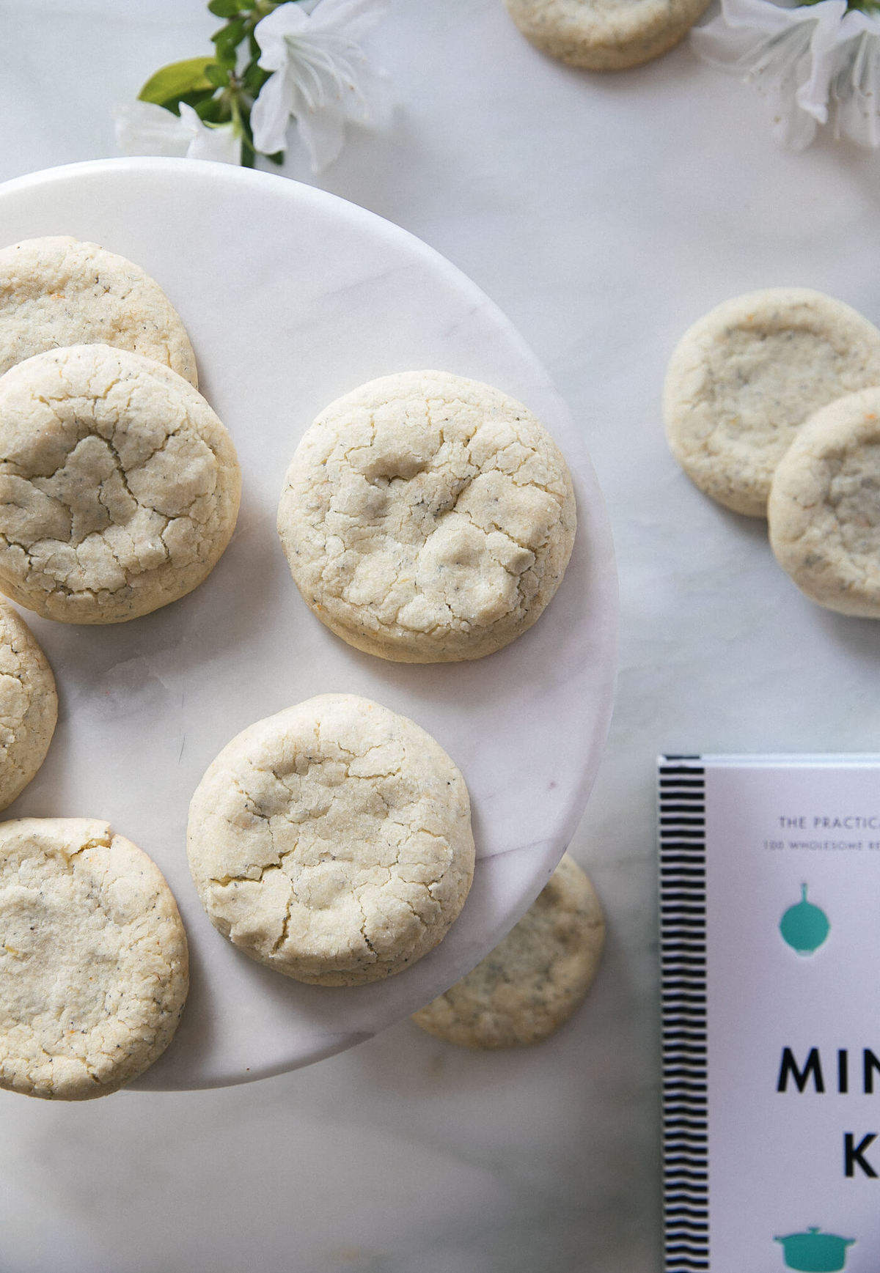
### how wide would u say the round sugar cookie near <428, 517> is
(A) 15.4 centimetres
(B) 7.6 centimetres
B

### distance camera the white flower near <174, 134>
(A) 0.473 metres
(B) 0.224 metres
A

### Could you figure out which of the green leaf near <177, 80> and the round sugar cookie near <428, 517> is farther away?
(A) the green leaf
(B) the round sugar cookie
A

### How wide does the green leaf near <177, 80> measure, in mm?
12 millimetres

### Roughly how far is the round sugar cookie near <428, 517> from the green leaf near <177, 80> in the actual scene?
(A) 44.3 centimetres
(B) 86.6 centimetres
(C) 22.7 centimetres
C

